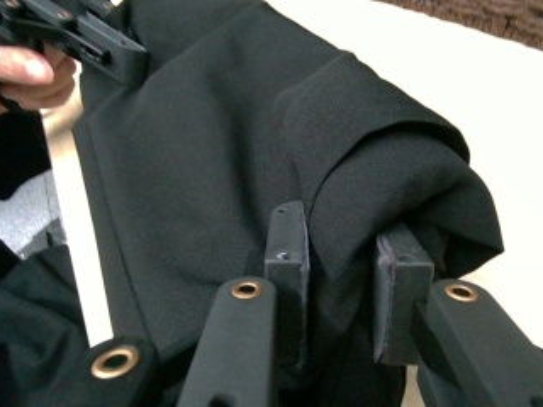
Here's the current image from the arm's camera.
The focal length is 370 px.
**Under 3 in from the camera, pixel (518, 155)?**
nope

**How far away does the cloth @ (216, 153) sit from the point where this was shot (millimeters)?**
Roughly 135 mm.

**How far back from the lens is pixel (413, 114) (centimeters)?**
Looks like 8.5 cm.

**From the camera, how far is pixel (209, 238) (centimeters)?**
Approximately 11.2 cm.

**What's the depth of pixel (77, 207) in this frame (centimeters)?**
Roughly 24.6 cm from the viewpoint.

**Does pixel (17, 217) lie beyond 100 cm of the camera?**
yep

